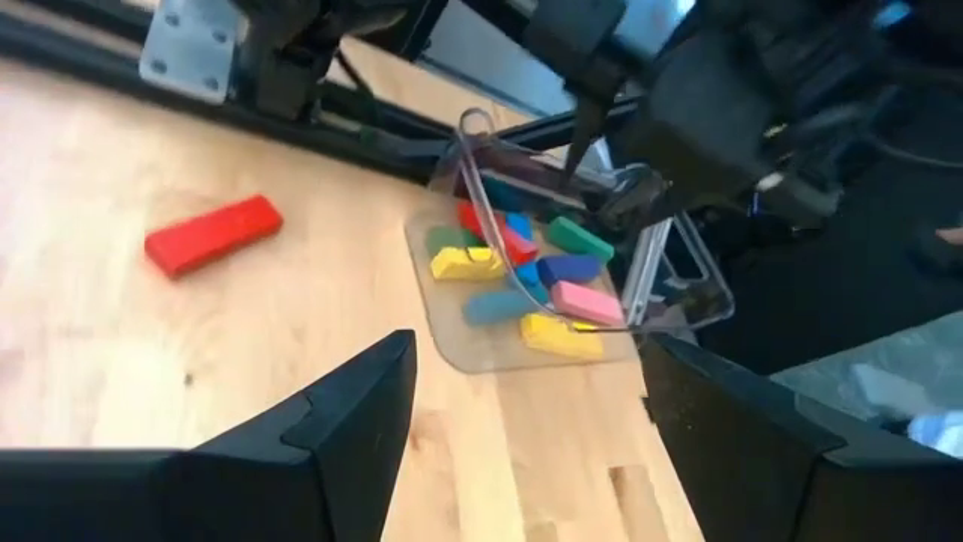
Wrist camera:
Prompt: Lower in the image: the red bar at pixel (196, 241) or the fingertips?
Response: In the image, the fingertips appear lower than the red bar at pixel (196, 241).

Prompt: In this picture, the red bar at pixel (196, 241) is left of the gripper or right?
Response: It's left for the red bar at pixel (196, 241).

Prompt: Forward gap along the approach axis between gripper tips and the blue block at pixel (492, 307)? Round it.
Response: Still 0.27 meters.

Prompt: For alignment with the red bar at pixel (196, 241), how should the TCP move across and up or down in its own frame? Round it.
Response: The sideways and vertical offset from the gripper's axis to the red bar at pixel (196, 241) is 0.18 meters to the left and 0.02 meters down.

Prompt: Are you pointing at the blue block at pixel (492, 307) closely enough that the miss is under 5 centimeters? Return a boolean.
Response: False

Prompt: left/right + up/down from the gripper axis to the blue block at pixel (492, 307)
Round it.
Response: Go 0.01 meters to the left and 0.11 meters down.

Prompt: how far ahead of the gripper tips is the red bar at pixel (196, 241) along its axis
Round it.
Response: Still 0.17 meters.

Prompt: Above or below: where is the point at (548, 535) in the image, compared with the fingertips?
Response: In the image, the point at (548, 535) is below the fingertips.

